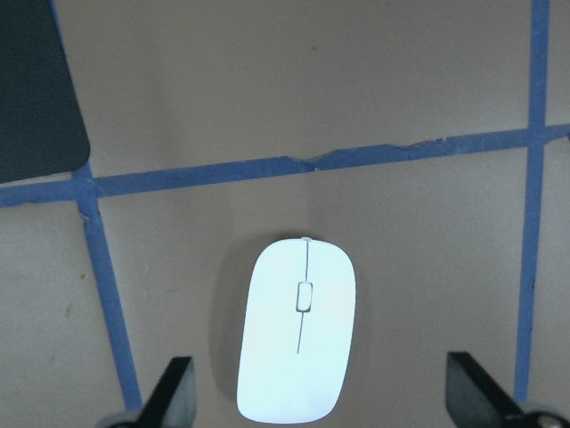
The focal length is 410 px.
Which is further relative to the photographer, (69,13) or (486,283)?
(486,283)

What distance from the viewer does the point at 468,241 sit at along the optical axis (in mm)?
235

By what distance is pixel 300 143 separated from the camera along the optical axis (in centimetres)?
21.1

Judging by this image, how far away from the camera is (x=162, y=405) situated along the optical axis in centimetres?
11.3

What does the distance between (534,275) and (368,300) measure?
102 millimetres

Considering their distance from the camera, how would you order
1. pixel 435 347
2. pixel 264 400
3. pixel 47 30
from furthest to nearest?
pixel 435 347 → pixel 264 400 → pixel 47 30

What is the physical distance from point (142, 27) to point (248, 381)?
182 millimetres

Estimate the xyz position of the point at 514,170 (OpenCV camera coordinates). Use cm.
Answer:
(12.5, -2.4, 22.7)

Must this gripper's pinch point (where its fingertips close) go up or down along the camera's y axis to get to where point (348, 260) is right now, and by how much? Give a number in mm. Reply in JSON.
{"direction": "up", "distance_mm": 33}

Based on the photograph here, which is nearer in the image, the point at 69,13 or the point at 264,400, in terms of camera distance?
the point at 69,13

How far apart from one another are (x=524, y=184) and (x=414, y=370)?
12.7cm

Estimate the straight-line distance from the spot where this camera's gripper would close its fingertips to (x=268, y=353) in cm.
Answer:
6.1

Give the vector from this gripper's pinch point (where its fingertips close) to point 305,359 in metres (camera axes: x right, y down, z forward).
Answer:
(-0.002, 0.019, 0.059)

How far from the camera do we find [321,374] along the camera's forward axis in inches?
8.80

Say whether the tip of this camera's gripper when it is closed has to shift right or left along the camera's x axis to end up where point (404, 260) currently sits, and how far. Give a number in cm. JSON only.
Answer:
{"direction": "right", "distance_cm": 5.5}

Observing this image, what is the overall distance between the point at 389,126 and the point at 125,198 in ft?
0.458

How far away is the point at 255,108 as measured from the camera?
0.204m

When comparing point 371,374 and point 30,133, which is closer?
point 30,133

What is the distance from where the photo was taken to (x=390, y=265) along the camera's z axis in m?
0.234

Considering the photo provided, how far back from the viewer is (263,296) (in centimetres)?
21.0

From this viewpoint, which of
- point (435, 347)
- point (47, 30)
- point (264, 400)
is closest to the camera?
point (47, 30)

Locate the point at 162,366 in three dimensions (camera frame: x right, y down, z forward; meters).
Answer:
(-0.071, 0.087, 0.235)

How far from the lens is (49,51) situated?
18.7cm

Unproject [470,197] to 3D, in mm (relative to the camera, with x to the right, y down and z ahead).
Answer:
(101, -9, 228)

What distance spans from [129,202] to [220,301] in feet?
0.235

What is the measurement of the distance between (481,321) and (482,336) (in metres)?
0.011

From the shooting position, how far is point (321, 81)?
0.205 m
